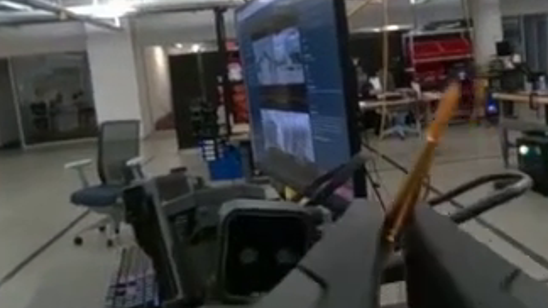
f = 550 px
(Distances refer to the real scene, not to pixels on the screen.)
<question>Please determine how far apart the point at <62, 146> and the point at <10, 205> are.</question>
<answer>Approximately 0.86 metres.</answer>
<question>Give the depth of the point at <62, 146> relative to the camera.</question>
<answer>Approximately 6.11 metres.</answer>
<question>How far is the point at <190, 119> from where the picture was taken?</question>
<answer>Approximately 5.42 metres.</answer>
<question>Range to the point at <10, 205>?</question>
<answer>Approximately 5.51 metres.</answer>
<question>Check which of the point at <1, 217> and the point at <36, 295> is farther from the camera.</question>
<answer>The point at <1, 217>.</answer>
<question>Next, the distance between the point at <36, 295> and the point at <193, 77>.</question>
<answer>Approximately 2.51 metres.</answer>
